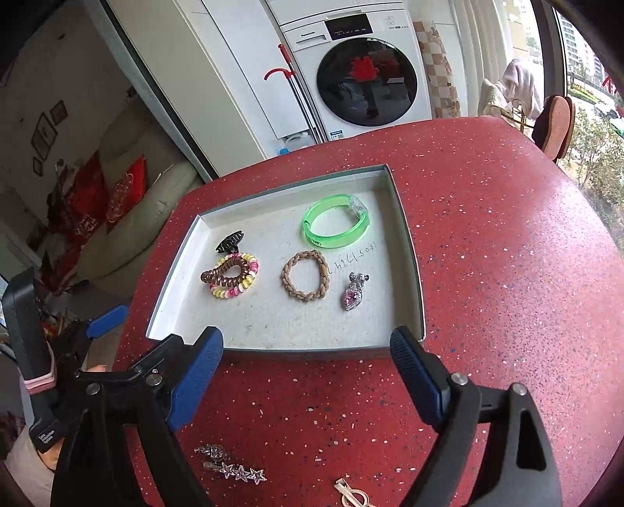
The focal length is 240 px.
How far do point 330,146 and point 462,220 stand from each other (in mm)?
283

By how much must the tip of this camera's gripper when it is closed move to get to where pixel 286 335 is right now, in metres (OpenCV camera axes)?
(-0.018, 0.027, 0.084)

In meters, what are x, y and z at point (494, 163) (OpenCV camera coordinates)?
(0.273, -0.148, 0.240)

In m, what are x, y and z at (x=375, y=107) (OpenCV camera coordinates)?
(0.352, -0.798, 0.976)

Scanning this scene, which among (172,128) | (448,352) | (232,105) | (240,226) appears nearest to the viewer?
(448,352)

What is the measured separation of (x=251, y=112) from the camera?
3.061ft

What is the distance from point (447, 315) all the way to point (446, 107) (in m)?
1.35

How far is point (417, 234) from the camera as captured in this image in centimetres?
22.8

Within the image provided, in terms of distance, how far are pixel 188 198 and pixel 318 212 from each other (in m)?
0.39

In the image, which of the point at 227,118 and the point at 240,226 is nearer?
the point at 240,226

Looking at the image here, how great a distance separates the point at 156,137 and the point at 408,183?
1.49 meters

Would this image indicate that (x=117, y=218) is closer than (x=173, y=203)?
No

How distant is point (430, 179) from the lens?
0.27m

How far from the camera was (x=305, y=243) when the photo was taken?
0.27 meters

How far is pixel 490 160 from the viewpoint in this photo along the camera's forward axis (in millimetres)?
246

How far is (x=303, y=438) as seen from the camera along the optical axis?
0.16 metres

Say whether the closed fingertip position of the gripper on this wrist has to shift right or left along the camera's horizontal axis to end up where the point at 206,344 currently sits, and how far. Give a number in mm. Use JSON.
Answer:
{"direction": "left", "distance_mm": 46}

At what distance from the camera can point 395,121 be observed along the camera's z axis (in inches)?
40.26

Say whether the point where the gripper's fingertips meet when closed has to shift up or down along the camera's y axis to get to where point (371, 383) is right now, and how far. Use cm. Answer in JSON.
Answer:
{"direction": "down", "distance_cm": 5.4}

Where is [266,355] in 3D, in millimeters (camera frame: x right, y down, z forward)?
(-33, 75, 189)

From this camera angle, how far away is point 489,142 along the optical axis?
267 millimetres

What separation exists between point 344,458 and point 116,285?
4.961 feet

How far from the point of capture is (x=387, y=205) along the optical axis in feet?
0.86

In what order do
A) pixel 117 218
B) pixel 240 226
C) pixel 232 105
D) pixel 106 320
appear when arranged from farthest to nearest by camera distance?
pixel 117 218 → pixel 232 105 → pixel 240 226 → pixel 106 320

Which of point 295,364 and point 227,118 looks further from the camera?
point 227,118

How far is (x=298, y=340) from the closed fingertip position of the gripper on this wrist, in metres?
0.08

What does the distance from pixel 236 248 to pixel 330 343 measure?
0.18m
